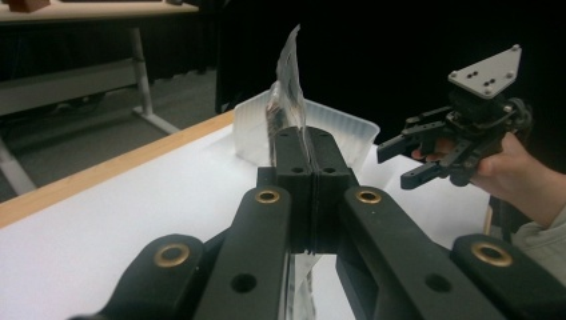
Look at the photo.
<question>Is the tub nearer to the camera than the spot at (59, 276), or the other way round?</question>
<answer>the spot at (59, 276)</answer>
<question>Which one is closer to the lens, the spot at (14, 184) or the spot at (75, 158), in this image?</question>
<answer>the spot at (14, 184)</answer>
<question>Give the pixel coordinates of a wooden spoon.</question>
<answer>I don't see a wooden spoon.</answer>
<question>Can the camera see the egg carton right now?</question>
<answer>no</answer>
